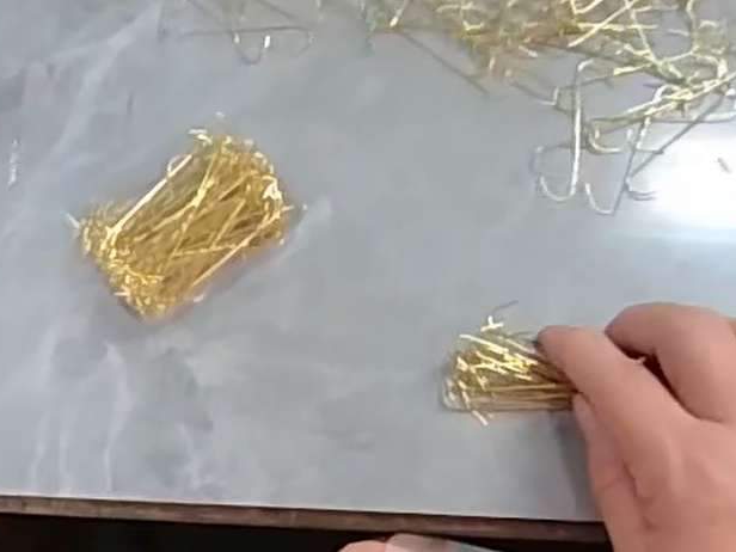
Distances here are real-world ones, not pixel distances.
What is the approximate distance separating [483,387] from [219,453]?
0.095 meters

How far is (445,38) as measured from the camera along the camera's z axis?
37.8 centimetres

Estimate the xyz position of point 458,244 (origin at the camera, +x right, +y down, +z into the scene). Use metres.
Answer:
(0.034, -0.012, 0.347)

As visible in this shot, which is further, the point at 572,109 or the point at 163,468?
the point at 572,109

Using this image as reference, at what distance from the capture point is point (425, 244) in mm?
348

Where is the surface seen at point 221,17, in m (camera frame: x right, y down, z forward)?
(-0.061, -0.108, 0.385)

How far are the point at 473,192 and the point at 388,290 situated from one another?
0.168 ft

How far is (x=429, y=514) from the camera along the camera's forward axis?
1.029ft

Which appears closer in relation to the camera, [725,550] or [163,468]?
[725,550]

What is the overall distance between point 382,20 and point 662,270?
0.150m

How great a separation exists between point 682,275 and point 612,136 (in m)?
0.061

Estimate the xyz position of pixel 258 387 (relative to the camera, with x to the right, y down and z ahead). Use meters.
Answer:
(-0.039, 0.040, 0.327)

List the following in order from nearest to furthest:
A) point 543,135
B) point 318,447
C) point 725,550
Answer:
point 725,550 → point 318,447 → point 543,135

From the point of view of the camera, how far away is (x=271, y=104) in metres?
0.368

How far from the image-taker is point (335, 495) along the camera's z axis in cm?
31.4

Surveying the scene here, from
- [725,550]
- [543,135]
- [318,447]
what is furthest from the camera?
[543,135]

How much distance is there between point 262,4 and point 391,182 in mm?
98

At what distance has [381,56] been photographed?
37.6 cm

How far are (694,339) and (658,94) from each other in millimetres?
128

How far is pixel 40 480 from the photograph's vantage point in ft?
1.043

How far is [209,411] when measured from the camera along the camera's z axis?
0.326 m

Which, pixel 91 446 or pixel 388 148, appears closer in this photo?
pixel 91 446

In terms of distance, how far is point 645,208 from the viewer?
34.9 centimetres
